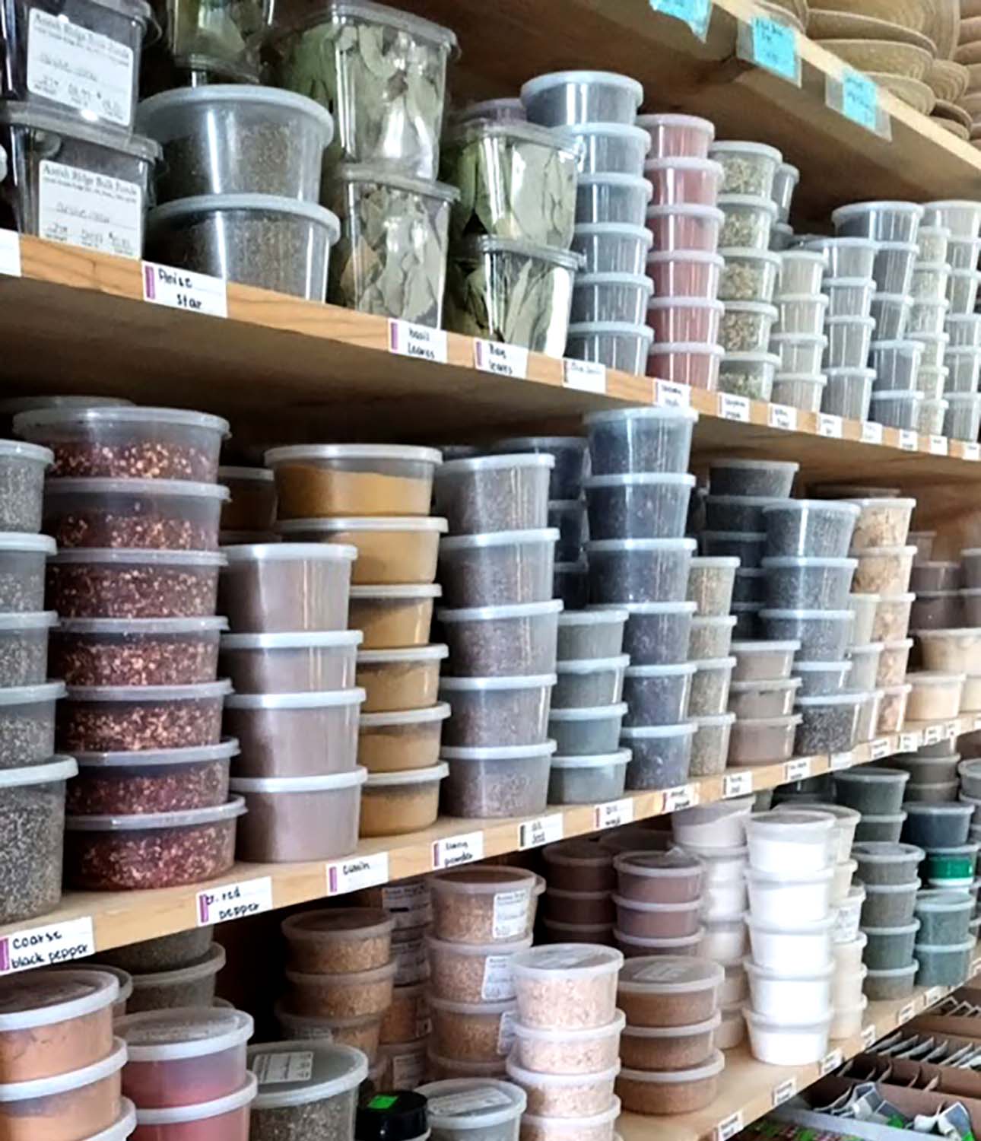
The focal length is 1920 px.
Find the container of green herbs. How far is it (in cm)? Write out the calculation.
Position in the image: (389, 243)
Edges: (372, 166), (406, 319)
Span in pixels = sqrt((406 - 372)^2 + (319 - 166)^2) = 157 px
Actual span: about 13.9 cm
Depth = focal length * actual span / span in pixels = 1920 * 13.9 / 157 = 170.0 cm
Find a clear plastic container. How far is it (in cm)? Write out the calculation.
Position in the image: (299, 816)
Edges: (239, 827), (358, 805)
Span in pixels = sqrt((358 - 239)^2 + (827 - 805)^2) = 121 px
Actual span: about 10.3 cm
Depth = focal length * actual span / span in pixels = 1920 * 10.3 / 121 = 163.4 cm
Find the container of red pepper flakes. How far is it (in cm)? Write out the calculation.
Position in the image: (128, 442)
Edges: (14, 430), (219, 449)
Span in pixels = sqrt((219 - 14)^2 + (449 - 430)^2) = 206 px
Actual span: about 16.3 cm
Depth = focal length * actual span / span in pixels = 1920 * 16.3 / 206 = 151.9 cm
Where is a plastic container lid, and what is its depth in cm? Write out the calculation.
Position in the image: (182, 1033)
Edges: (121, 1037), (252, 1026)
Span in pixels = sqrt((252 - 121)^2 + (1037 - 1026)^2) = 131 px
Actual span: about 10.8 cm
Depth = focal length * actual span / span in pixels = 1920 * 10.8 / 131 = 158.3 cm
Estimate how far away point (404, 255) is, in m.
1.704
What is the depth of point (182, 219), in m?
1.568
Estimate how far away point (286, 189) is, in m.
1.579
